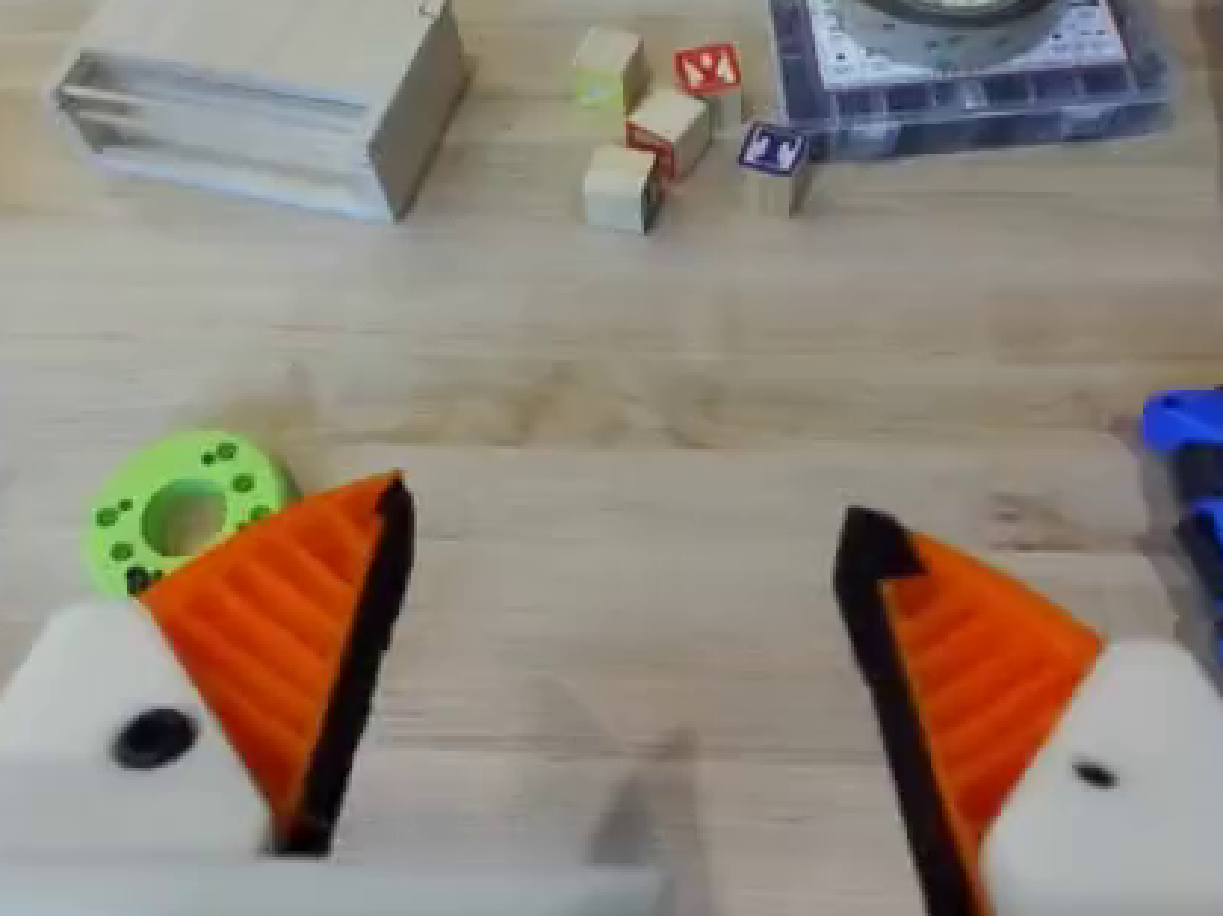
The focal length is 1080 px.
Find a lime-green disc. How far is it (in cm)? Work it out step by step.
Pixel: (196, 474)
Edges: (88, 552), (261, 450)
Apparent span = sqrt((261 - 88)^2 + (552 - 450)^2) = 201 px
Actual span ≈ 8.4 cm
Distance = focal length * actual span / apparent span = 1080 * 8.4 / 201 = 45.1 cm
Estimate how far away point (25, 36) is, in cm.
64.4
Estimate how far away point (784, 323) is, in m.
0.51
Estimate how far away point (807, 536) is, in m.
0.46
